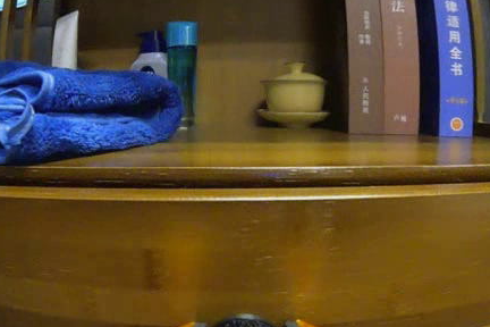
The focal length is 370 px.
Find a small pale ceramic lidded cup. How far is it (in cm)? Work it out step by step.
Location: (294, 89)
Edges: (264, 95), (324, 95)
Apparent size = 324 - 264 = 60 px
Real size: about 6.8 cm
Depth = focal length * real size / apparent size = 370 * 6.8 / 60 = 41.9 cm
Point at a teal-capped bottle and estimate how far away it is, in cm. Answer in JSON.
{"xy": [180, 67], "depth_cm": 40.5}
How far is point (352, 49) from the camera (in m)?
0.331
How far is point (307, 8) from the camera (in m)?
0.466
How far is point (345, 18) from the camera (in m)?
0.335
